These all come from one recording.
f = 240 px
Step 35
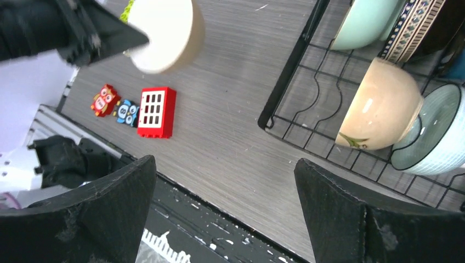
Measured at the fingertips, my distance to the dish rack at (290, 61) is 0.25 m.
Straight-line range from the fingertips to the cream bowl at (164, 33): 0.24 m.
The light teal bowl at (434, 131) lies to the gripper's right.
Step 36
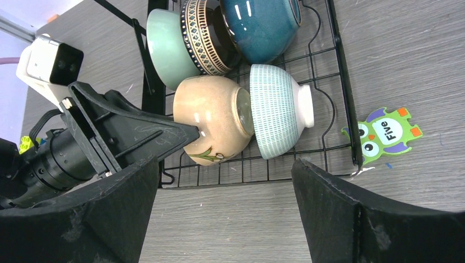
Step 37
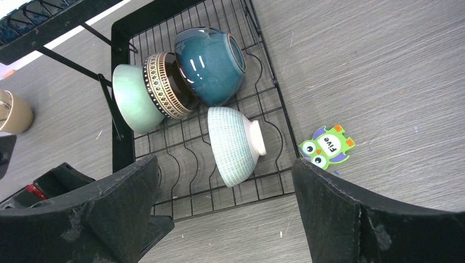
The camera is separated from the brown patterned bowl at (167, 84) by 0.34 m.
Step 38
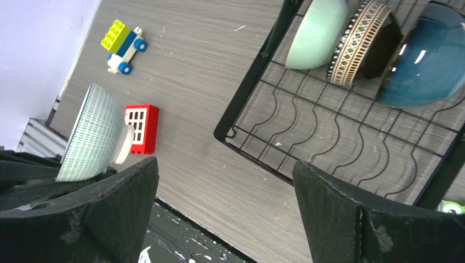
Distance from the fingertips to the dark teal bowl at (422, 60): 0.24 m.
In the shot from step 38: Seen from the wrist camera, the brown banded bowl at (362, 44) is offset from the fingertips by 0.16 m to the right.
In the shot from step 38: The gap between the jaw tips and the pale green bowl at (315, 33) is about 0.23 m.
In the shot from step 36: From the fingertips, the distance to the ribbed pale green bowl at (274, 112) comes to 0.10 m.
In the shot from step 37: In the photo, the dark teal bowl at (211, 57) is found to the left of the gripper.
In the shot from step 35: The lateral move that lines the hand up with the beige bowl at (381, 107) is 0.16 m to the right.
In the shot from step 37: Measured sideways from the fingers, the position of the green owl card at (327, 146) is 0.14 m to the right.
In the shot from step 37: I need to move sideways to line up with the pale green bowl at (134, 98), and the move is 0.14 m to the left.
